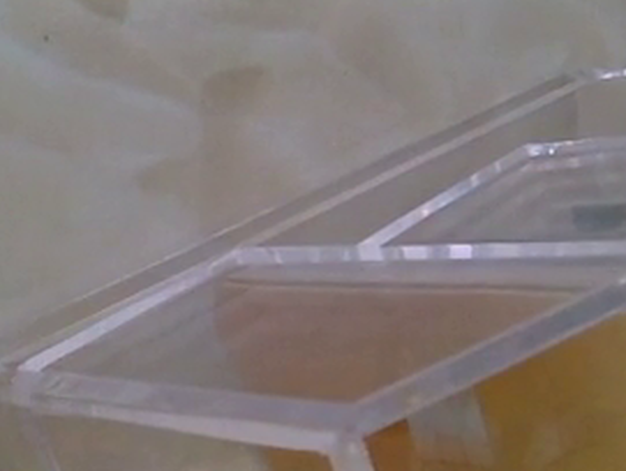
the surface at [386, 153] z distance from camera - 0.118 m
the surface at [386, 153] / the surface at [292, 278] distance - 0.022 m
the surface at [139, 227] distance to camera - 0.101 m
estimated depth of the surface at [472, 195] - 0.124 m
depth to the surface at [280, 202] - 0.110 m
